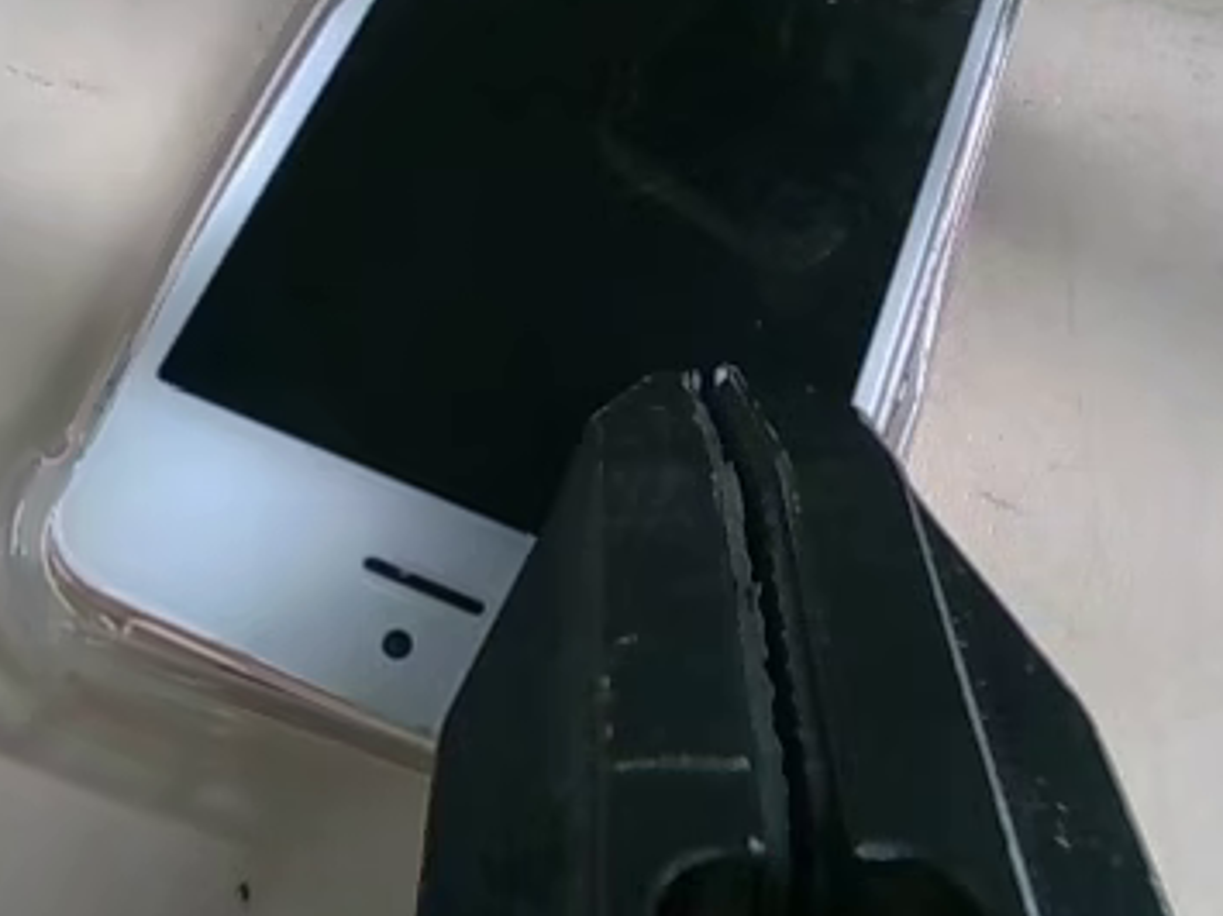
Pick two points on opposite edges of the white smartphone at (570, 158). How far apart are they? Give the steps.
True span: about 6.3 cm
Opposite edges: (306, 22), (924, 342)
Apparent span = sqrt((924 - 306)^2 + (342 - 22)^2) = 696 px
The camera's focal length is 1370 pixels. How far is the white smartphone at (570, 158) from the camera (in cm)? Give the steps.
Depth = focal length * true span / apparent span = 1370 * 6.3 / 696 = 12.4 cm
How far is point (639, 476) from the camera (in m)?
0.078
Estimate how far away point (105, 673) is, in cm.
10.1
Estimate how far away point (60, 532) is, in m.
0.100
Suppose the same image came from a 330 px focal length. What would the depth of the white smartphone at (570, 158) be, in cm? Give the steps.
Depth = focal length * true span / apparent span = 330 * 6.3 / 696 = 3.0 cm
